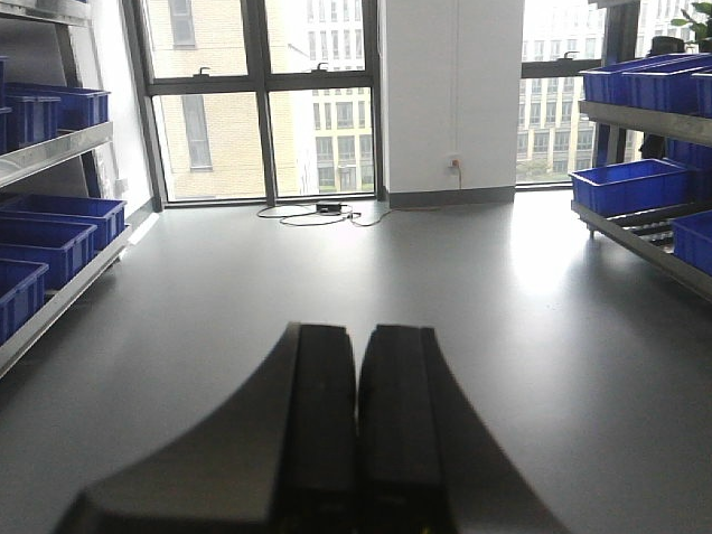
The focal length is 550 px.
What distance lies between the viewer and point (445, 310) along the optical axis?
2.217 meters

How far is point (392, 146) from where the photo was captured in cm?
359.4

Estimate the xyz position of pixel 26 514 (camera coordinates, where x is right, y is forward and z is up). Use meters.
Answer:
(-0.766, 1.310, -0.574)

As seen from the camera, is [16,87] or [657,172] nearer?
[16,87]

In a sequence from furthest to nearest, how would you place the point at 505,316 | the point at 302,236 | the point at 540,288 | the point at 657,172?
1. the point at 302,236
2. the point at 657,172
3. the point at 540,288
4. the point at 505,316

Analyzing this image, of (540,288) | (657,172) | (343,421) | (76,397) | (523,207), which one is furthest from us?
(523,207)

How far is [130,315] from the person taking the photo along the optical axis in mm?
2320

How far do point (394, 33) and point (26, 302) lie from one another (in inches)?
102.21

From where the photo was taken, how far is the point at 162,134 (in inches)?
153.82

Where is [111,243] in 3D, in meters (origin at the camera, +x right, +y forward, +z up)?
(-1.122, 2.539, 0.108)

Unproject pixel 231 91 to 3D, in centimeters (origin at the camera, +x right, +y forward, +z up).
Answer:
(-86.2, 380.1, 122.5)

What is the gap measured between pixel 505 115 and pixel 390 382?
374.3 cm

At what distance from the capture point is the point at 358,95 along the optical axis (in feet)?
12.586

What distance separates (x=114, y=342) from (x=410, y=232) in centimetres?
173.5

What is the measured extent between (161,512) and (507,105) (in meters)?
3.784

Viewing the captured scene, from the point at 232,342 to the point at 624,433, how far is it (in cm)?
129.5

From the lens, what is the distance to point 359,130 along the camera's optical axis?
3912 mm

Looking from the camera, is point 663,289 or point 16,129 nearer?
point 16,129

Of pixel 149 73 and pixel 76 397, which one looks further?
pixel 149 73

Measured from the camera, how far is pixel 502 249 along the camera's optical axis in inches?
112.85

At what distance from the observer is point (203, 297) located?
2456 millimetres

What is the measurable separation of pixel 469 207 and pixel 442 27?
3.751ft

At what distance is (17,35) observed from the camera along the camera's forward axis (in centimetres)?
247.9
